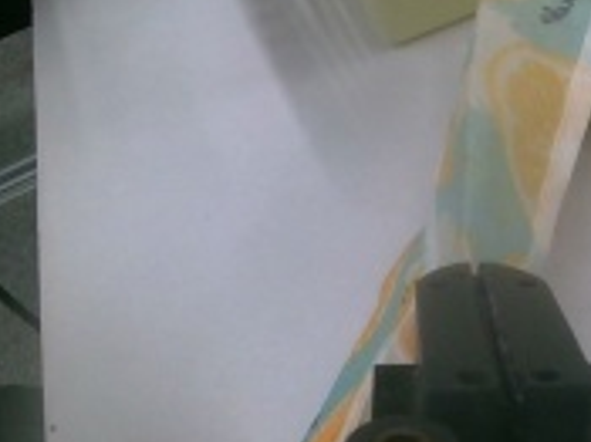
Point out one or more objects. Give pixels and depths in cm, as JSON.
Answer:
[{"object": "bag strap", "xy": [518, 129], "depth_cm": 15.3}]

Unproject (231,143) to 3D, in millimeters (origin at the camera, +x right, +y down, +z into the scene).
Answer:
(-19, -24, 238)

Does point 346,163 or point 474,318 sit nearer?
point 474,318

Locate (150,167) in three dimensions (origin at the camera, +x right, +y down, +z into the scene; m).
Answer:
(-0.045, -0.017, 0.245)

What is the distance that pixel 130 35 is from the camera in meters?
0.30

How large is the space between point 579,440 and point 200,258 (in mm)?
154

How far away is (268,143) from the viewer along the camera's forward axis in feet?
0.76

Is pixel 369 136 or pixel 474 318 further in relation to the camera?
pixel 369 136

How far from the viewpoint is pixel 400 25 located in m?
0.23

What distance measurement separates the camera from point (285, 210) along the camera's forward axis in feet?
0.69

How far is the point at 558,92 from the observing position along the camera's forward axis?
0.498 ft

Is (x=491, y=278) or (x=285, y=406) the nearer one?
(x=491, y=278)

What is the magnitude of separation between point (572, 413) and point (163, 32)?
9.74 inches

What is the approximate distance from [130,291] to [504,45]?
122mm

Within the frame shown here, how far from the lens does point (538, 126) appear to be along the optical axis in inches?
5.95

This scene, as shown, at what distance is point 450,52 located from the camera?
0.23 meters

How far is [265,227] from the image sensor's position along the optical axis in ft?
0.69
